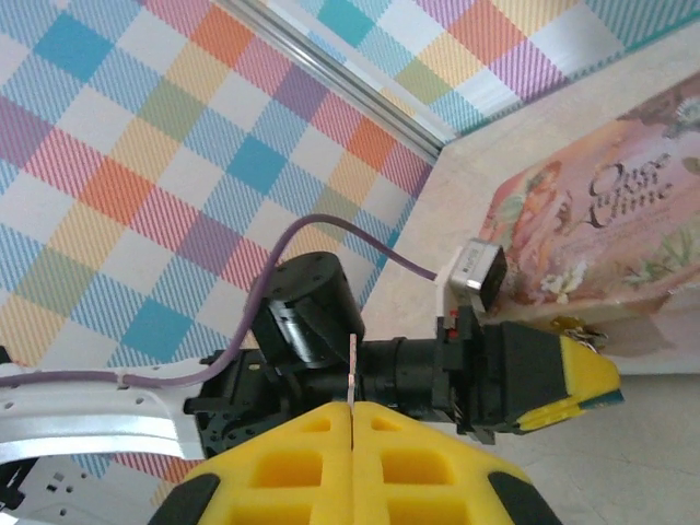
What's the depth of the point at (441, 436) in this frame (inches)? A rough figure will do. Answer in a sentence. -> Measured from the camera, the point at (441, 436) is 3 in away.
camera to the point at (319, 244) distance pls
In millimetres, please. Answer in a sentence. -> From where the picture was taken, the point at (319, 244) is about 858 mm away.
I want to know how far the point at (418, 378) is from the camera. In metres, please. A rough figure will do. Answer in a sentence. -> The camera is separated from the point at (418, 378) by 0.28 m.
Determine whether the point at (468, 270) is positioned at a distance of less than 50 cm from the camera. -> Yes
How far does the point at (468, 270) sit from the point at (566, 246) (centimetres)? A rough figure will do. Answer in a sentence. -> The distance from the point at (566, 246) to the point at (468, 270) is 7 cm.
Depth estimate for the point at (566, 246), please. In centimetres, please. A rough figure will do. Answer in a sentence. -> The distance between the lens and the point at (566, 246) is 30 cm.
